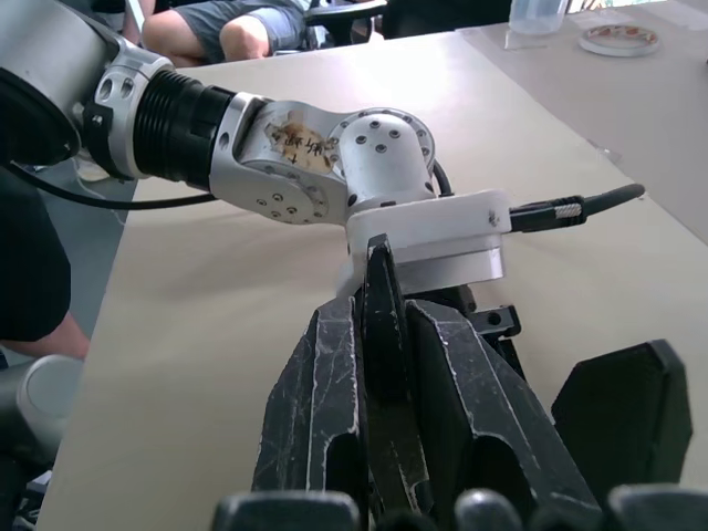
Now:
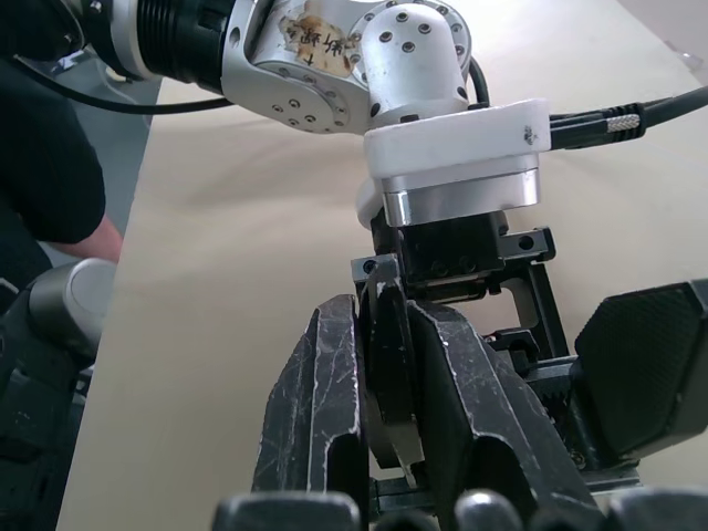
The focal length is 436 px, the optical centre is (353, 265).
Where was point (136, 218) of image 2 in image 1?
[108, 312]
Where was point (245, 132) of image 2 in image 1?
[219, 226]
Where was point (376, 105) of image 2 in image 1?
[353, 196]
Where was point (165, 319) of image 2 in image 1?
[136, 415]
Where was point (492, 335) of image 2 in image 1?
hidden
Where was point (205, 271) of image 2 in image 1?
[179, 363]
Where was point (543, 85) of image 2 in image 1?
[493, 180]
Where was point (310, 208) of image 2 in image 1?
[285, 296]
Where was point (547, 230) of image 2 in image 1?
[511, 307]
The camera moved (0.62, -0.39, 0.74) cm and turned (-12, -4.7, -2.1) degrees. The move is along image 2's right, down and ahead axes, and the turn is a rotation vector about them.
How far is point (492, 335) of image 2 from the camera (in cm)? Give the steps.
In image 1: hidden, so can't triangulate
Depth by eye ~ 13.2 cm
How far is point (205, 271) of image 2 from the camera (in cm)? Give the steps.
In image 1: (179, 363)
Lens distortion: small
With the camera's turn undone = (179, 363) rotated by (12, 4.7, 2.1) degrees = (221, 263)
Shift in x = 221 - 205 = 16 px
Pixels from centre = 221 - 353 = -132 px
Depth = (focal length * move right - pixels from centre * move ahead) / shift = (436 * 0.62 - (-132) * 0.74) / 16 = (270.32 - (-97.68)) / 16 = 368 / 16 = 23.0 cm
